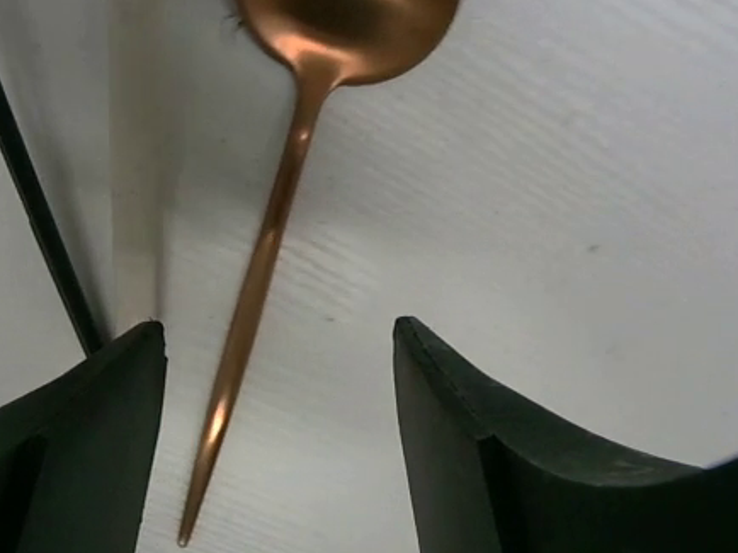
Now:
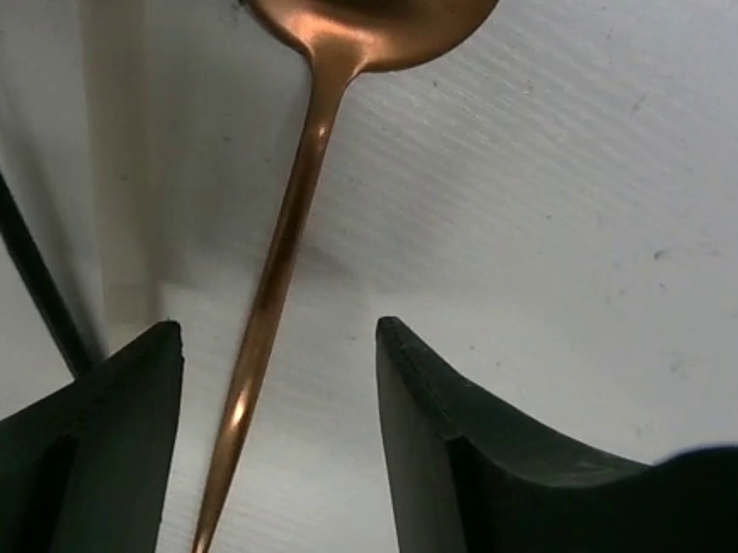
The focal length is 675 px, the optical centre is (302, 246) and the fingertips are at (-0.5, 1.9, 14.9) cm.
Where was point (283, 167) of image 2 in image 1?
[271, 165]
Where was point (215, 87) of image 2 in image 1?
[215, 96]
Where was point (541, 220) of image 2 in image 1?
[491, 215]
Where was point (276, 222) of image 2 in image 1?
[264, 212]
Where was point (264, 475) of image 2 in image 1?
[251, 448]
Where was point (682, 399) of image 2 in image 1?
[618, 377]
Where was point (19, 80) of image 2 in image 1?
[52, 87]
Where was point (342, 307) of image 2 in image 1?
[322, 289]
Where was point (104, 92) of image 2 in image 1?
[123, 98]
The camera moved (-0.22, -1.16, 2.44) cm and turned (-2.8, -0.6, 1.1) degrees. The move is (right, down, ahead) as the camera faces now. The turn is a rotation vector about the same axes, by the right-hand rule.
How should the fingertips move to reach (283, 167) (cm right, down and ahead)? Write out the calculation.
In image 1: (271, 165)
Lens distortion: small
With the camera's turn undone = (271, 165) rotated by (2.8, 0.6, -1.1) degrees = (276, 132)
Shift in y = 132 - 167 = -35 px
Pixels from centre = 132 - 246 = -114 px
Depth = (focal length × move down - pixels from centre × move ahead) / shift = (675 × (-1.16) - (-114) × 2.44) / (-35) = (-783 - (-278.16)) / (-35) = -504.84 / (-35) = 14.4 cm
Right of the camera = (x - centre x) × depth / focal length = (283 - 302) × 14.4 / 675 = -0.4 cm
Down from the camera = (y - centre y) × depth / focal length = (167 - 246) × 14.4 / 675 = -1.7 cm
Offset = (right, down, depth) - fingertips = (-0.4, -1.7, 14.4) - (-0.5, 1.9, 14.9) = (0.1, -3.6, -0.5) cm
Between the fingers? no
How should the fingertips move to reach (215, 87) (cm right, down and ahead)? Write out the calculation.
In image 1: (215, 96)
Lens distortion: small
With the camera's turn undone = (215, 96) rotated by (2.8, 0.6, -1.1) degrees = (218, 63)
Shift in y = 63 - 87 = -24 px
Pixels from centre = 63 - 246 = -183 px
Depth = (focal length × move down - pixels from centre × move ahead) / shift = (675 × (-1.16) - (-183) × 2.44) / (-24) = (-783 - (-446.52)) / (-24) = -336.48 / (-24) = 14.0 cm
Right of the camera = (x - centre x) × depth / focal length = (215 - 302) × 14.0 / 675 = -1.8 cm
Down from the camera = (y - centre y) × depth / focal length = (87 - 246) × 14.0 / 675 = -3.3 cm
Offset = (right, down, depth) - fingertips = (-1.8, -3.3, 14.0) - (-0.5, 1.9, 14.9) = (-1.3, -5.2, -0.9) cm
Between the fingers? no
